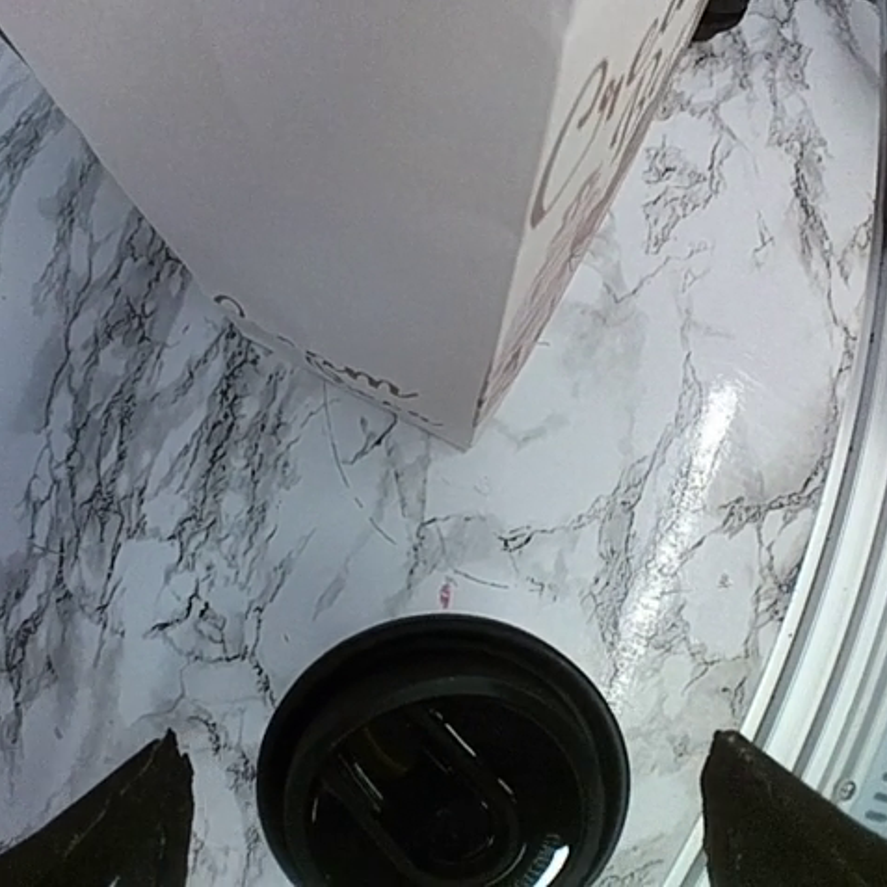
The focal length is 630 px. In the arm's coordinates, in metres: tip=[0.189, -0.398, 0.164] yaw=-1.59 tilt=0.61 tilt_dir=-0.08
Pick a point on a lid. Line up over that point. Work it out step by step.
Lid: at (441, 752)
Where the gripper would land: (439, 730)
Error right in the image ≈ 0.000 m
Error up in the image ≈ -0.005 m
Image right, in the arm's axes = (cos(yaw), sin(yaw)) = (cos(-1.59), sin(-1.59)) = (-0.019, -1.000)
Image up, in the arm's axes = (-sin(yaw), cos(yaw)) = (1.000, -0.019)
Move = error right · image right + error up · image up = 0.000 · (-0.019, -1.000) + (-0.005) · (1.000, -0.019) = (-0.005, 0.000) m
New position = tip + move = (0.189, -0.398) + (-0.005, 0.000) = (0.184, -0.398) m
Length of the move = √((-0.005)² + 0.000²) = 0.005 m
Lined up to begin with (within 0.02 m)? 0.005 < 0.02, so yes
